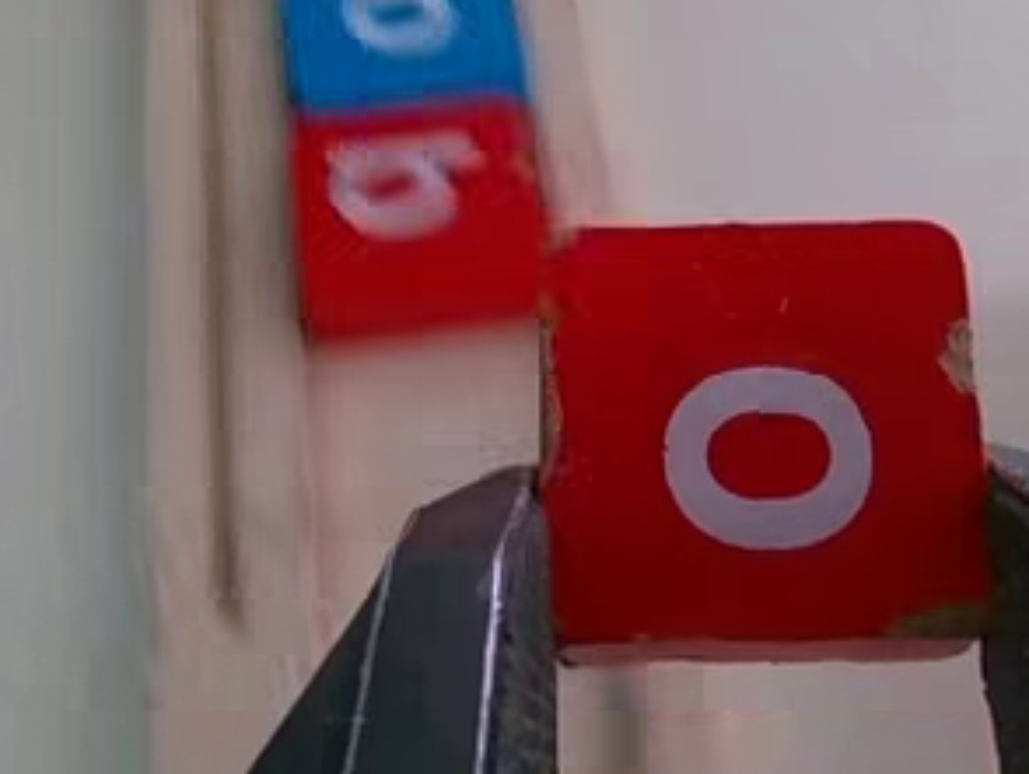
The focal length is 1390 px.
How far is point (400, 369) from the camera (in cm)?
17.2
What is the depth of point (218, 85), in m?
0.191
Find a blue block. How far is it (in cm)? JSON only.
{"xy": [393, 12], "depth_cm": 19.1}
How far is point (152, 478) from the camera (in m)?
0.166
